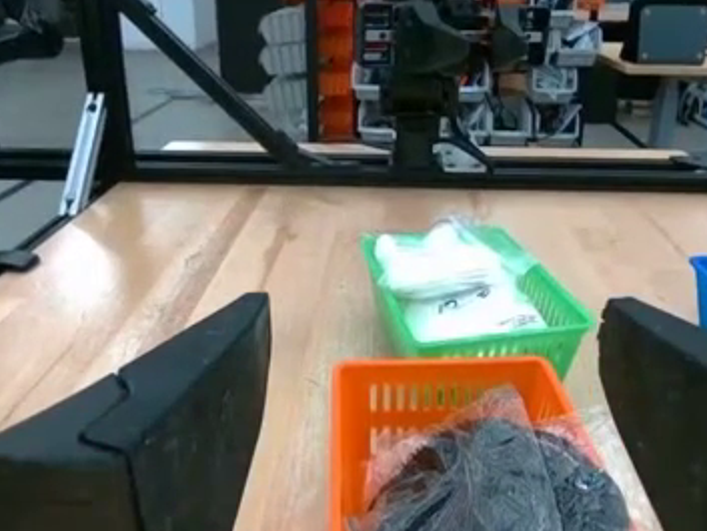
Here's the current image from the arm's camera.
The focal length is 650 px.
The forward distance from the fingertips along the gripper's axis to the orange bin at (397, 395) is 19.0 cm.
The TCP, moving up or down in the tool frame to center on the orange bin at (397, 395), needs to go 15.6 cm down.
